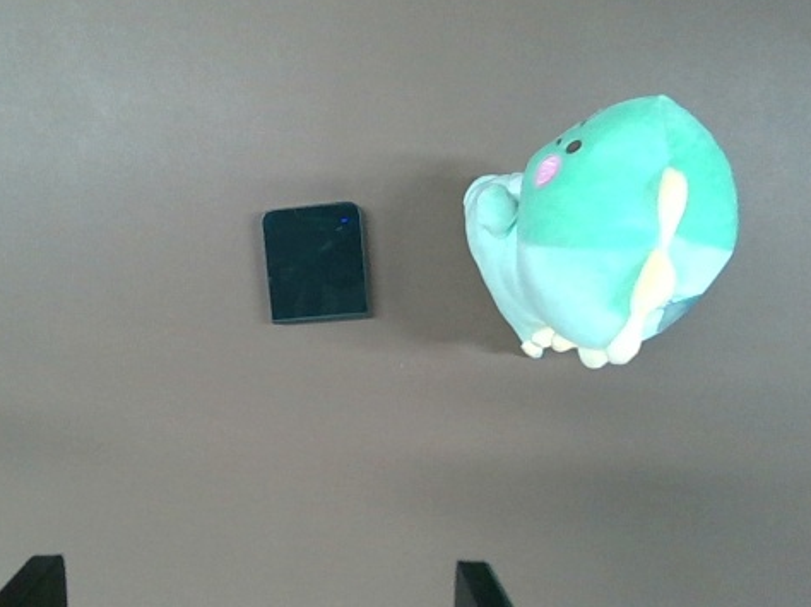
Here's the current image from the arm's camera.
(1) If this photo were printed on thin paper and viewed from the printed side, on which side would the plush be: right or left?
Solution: Right.
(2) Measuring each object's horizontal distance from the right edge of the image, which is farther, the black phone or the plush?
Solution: The black phone.
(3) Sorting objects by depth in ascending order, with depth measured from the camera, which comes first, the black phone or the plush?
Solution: The plush.
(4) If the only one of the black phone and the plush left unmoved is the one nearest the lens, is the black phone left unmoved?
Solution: No.
